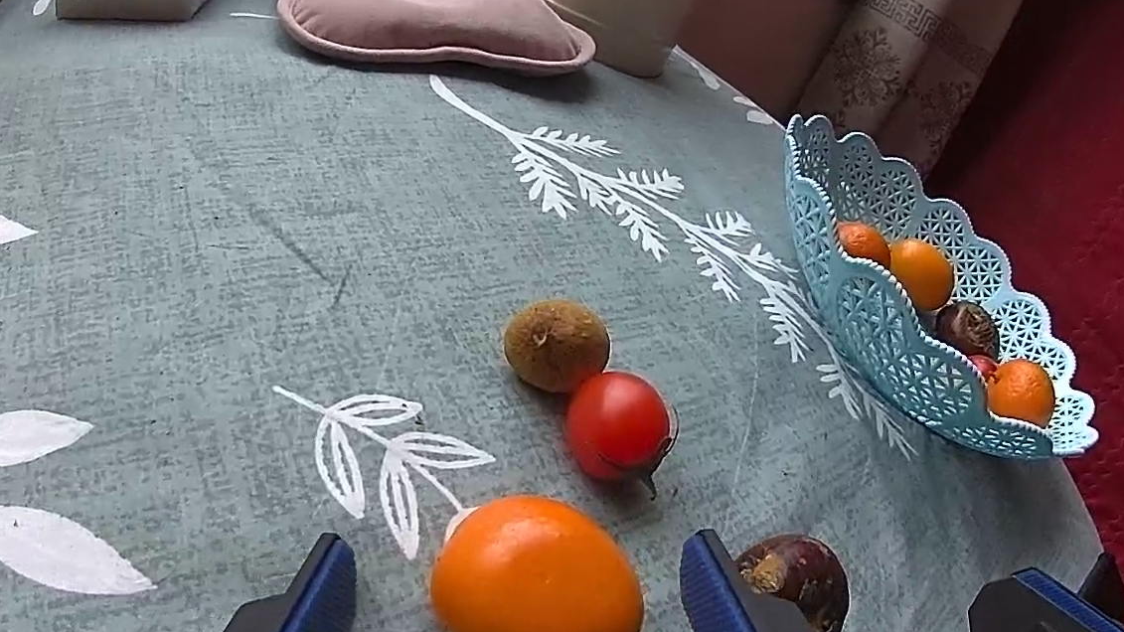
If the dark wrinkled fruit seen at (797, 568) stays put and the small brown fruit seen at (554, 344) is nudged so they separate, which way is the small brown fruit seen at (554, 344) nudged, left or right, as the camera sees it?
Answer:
left
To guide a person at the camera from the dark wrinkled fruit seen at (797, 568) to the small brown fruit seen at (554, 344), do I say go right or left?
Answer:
left
